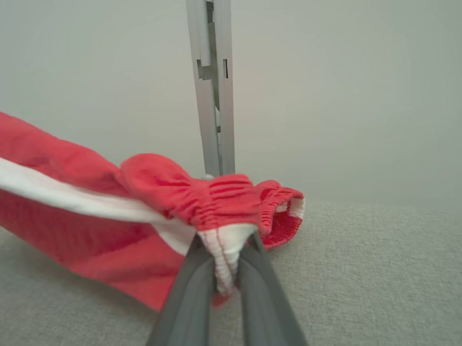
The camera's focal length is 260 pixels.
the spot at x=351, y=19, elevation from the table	199 mm
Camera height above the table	168 mm
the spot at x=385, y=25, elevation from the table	189 mm
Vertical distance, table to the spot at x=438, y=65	127 mm
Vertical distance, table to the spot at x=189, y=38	185 mm
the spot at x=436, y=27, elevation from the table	184 mm
